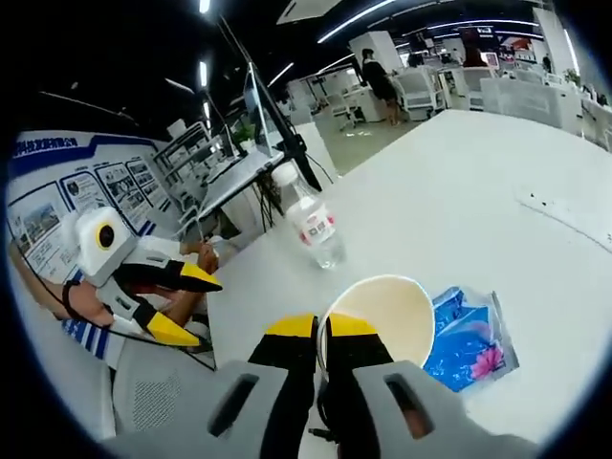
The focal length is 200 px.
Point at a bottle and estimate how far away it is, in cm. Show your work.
Pixel: (307, 212)
Edge pixels: (292, 224), (324, 204)
Size in pixels = sqrt((324 - 292)**2 + (224 - 204)**2) = 38 px
Physical size ~ 5.0 cm
Distance from the camera = focal length * physical size / size in pixels = 200 * 5.0 / 38 = 26.3 cm
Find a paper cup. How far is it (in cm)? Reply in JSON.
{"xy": [392, 301], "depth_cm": 10.9}
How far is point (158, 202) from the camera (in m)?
3.07
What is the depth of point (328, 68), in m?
4.26
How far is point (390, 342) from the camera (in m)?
0.10
